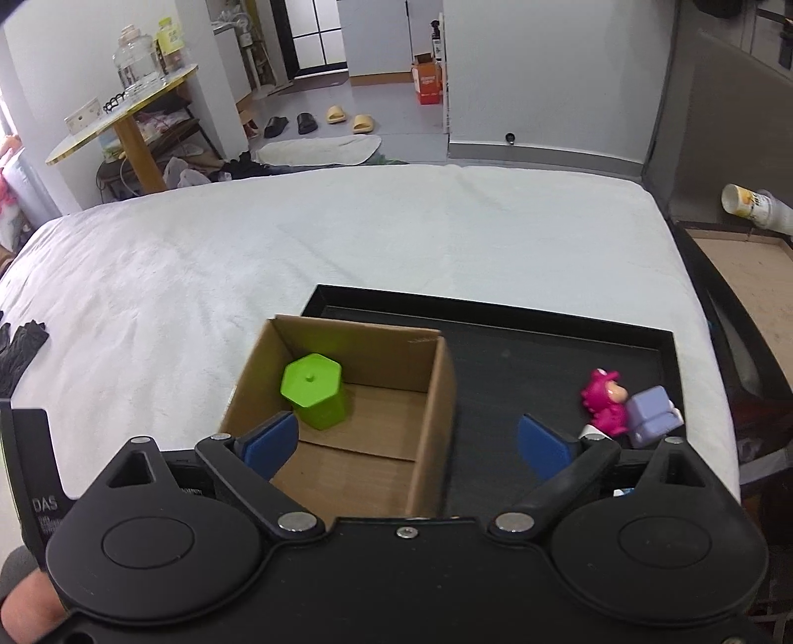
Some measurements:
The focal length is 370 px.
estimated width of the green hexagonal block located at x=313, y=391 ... 47mm.
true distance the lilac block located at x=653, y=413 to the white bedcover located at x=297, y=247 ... 478mm.
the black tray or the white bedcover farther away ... The white bedcover.
